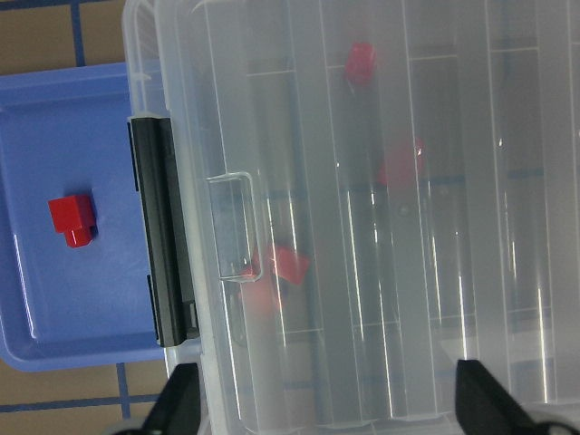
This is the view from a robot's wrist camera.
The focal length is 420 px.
Which of the two, the spot at (x=129, y=330) or the spot at (x=499, y=391), is further from the camera?
the spot at (x=129, y=330)
Which of the two, the spot at (x=151, y=222) or the spot at (x=41, y=28), is further from the camera?
the spot at (x=41, y=28)
200 mm: is the spot at (x=50, y=230) farther than that from the camera?
yes
what's the real distance the spot at (x=50, y=230) to the spot at (x=2, y=311)
109 mm
how far is the spot at (x=41, y=28) from the spot at (x=151, y=222) in real life
328 mm
